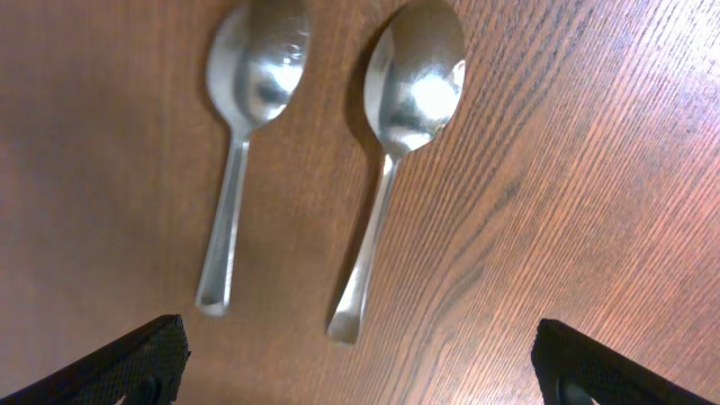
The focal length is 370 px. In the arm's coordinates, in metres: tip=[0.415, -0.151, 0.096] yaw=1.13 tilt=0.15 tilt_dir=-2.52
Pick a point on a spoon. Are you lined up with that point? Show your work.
Spoon: pixel (416, 68)
Where the gripper would land: (383, 201)
Gap right in the image ≈ 0.013 m
Gap up in the image ≈ 0.065 m
Image right, in the arm's axes = (cos(yaw), sin(yaw)) = (cos(1.13), sin(1.13)) = (0.427, 0.904)
Image up, in the arm's axes = (-sin(yaw), cos(yaw)) = (-0.904, 0.427)
Move = gap right × image right + gap up × image up = 0.013 × (0.427, 0.904) + 0.065 × (-0.904, 0.427) = (-0.053, 0.040) m
Target = tip + move = (0.415, -0.151) + (-0.053, 0.040) = (0.362, -0.111) m
Distance to move = √((-0.053)² + 0.040²) = 0.066 m
Lined up (within 0.02 m)? 0.066 ≥ 0.02, so no
